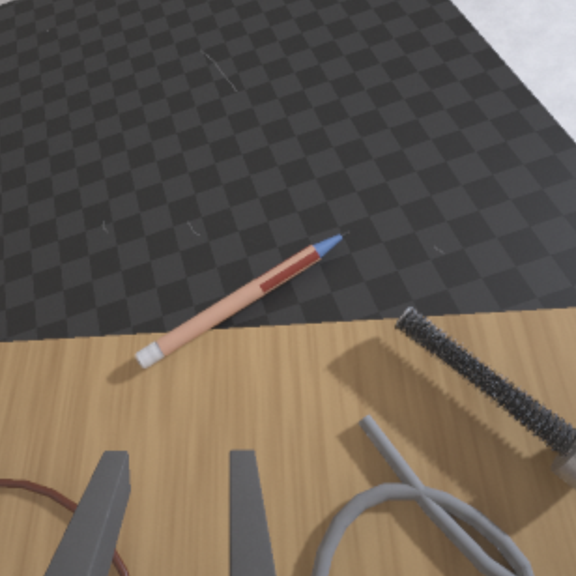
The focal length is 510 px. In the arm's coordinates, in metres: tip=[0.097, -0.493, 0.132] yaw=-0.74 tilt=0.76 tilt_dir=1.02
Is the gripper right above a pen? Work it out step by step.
Pen: pixel (234, 302)
Where the gripper would land if lowered vertically: (254, 501)
Error right in the picture ≈ -0.006 m
Error up in the picture ≈ 0.079 m
Picture right, in the arm's axes = (cos(yaw), sin(yaw)) = (cos(-0.74), sin(-0.74)) = (0.738, -0.674)
Picture up, in the arm's axes = (-sin(yaw), cos(yaw)) = (0.674, 0.738)
Move = error right * picture right + error up * picture up = -0.006 * (0.738, -0.674) + 0.079 * (0.674, 0.738) = (0.049, 0.062) m
Target = tip + move = (0.097, -0.493) + (0.049, 0.062) = (0.146, -0.431) m
Length of the move = sqrt(0.049^2 + 0.062^2) = 0.079 m
Lined up (within 0.02 m)? 0.079 >= 0.02, so no
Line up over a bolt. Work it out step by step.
Bolt: pixel (575, 447)
Where the gripper would land if lowered vertically: (254, 501)
Error right in the picture ≈ 0.110 m
Error up in the picture ≈ 0.014 m
Picture right, in the arm's axes = (cos(yaw), sin(yaw)) = (cos(-0.74), sin(-0.74)) = (0.738, -0.674)
Picture up, in the arm's axes = (-sin(yaw), cos(yaw)) = (0.674, 0.738)
Move = error right * picture right + error up * picture up = 0.110 * (0.738, -0.674) + 0.014 * (0.674, 0.738) = (0.091, -0.064) m
Target = tip + move = (0.097, -0.493) + (0.091, -0.064) = (0.188, -0.557) m
Length of the move = sqrt(0.091^2 + (-0.064)^2) = 0.111 m
Lined up to begin with (within 0.02 m)? 0.111 >= 0.02, so no
